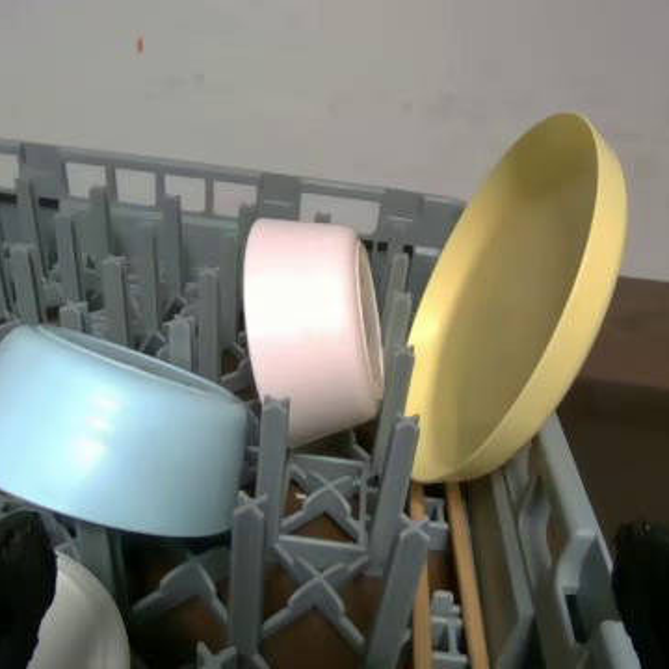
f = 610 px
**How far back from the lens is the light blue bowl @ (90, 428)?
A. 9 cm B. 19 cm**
B. 19 cm

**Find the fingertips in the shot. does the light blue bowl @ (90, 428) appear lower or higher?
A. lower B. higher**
B. higher

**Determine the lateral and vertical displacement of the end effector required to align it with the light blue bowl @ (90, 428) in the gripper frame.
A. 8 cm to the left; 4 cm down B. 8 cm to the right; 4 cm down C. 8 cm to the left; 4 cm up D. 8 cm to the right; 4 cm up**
A. 8 cm to the left; 4 cm down

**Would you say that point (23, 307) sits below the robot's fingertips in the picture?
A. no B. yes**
A. no

